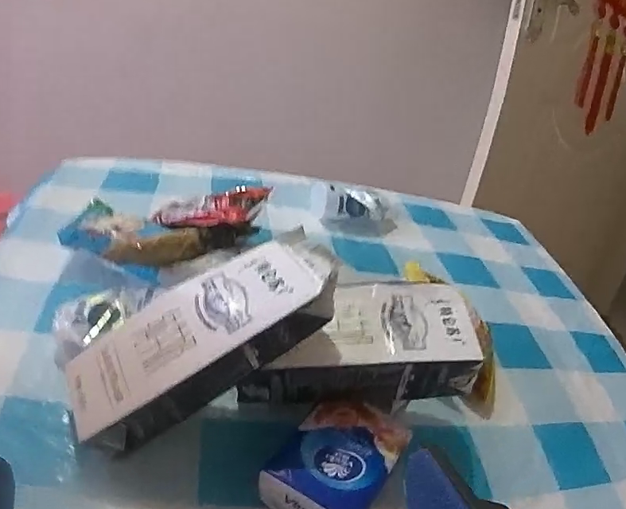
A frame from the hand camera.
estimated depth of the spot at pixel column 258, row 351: 0.22 meters.
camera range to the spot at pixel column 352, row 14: 1.36 meters.
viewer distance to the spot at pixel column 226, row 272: 0.24 meters.
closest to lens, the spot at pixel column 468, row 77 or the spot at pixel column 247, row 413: The spot at pixel column 247, row 413.
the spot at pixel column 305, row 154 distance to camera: 1.57 meters.
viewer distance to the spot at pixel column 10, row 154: 1.43 meters.
